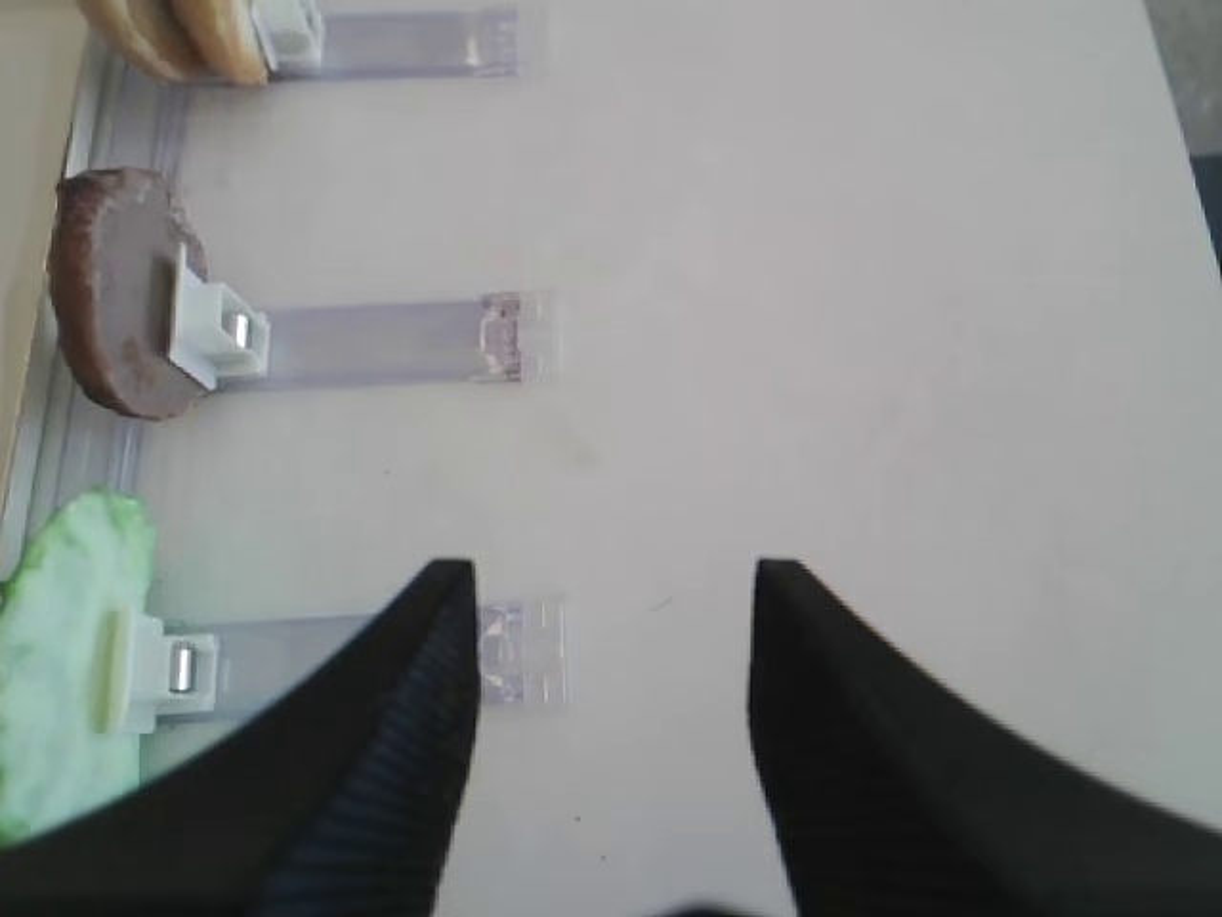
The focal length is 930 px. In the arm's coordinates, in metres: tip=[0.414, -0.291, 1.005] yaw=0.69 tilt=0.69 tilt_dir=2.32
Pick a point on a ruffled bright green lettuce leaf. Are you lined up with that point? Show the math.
Ruffled bright green lettuce leaf: at (67, 652)
Going straight down, the gripper lands at: (633, 691)
Offset right in the image ≈ -0.161 m
Offset up in the image ≈ 0.007 m
Image right, in the arm's axes = (cos(yaw), sin(yaw)) = (cos(0.69), sin(0.69)) = (0.771, 0.637)
Image up, in the arm's axes = (-sin(yaw), cos(yaw)) = (-0.637, 0.771)
Move = offset right × image right + offset up × image up = -0.161 × (0.771, 0.637) + 0.007 × (-0.637, 0.771) = (-0.129, -0.097) m
Goal = tip + move = (0.414, -0.291) + (-0.129, -0.097) = (0.285, -0.388) m
Length of the move = √((-0.129)² + (-0.097)²) = 0.161 m
Lined up (within 0.02 m)? 0.161 ≥ 0.02, so no
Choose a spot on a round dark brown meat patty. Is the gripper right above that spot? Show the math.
Round dark brown meat patty: at (115, 287)
Going straight down, the gripper lands at: (633, 691)
Offset right in the image ≈ -0.166 m
Offset up in the image ≈ 0.121 m
Image right, in the arm's axes = (cos(yaw), sin(yaw)) = (cos(0.69), sin(0.69)) = (0.771, 0.637)
Image up, in the arm's axes = (-sin(yaw), cos(yaw)) = (-0.637, 0.771)
Move = offset right × image right + offset up × image up = -0.166 × (0.771, 0.637) + 0.121 × (-0.637, 0.771) = (-0.205, -0.012) m
Goal = tip + move = (0.414, -0.291) + (-0.205, -0.012) = (0.209, -0.303) m
Length of the move = √((-0.205)² + (-0.012)²) = 0.205 m
Lined up (within 0.02 m)? 0.205 ≥ 0.02, so no
